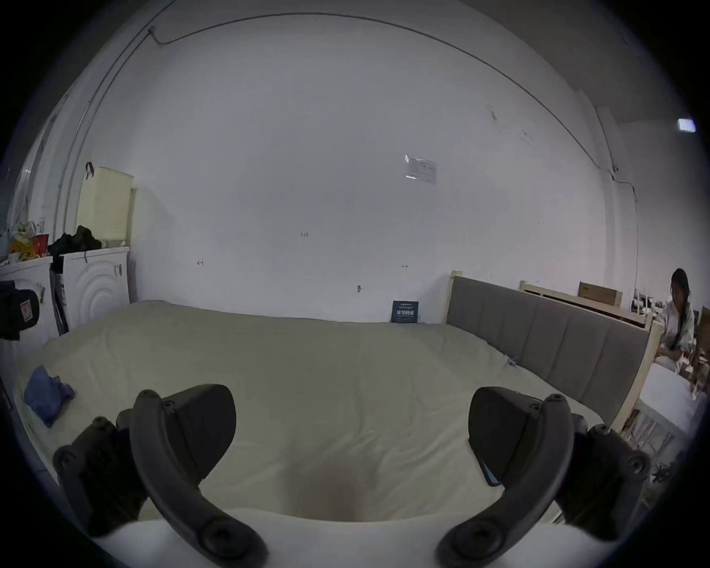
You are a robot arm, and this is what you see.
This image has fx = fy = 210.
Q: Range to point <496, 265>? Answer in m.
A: about 1.370 m
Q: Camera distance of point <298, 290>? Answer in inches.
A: about 46.0 in
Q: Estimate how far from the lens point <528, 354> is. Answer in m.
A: about 0.602 m
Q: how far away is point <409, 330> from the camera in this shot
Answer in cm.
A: about 108.6 cm
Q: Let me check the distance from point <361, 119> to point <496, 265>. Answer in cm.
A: about 140.2 cm
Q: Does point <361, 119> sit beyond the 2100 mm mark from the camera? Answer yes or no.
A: no
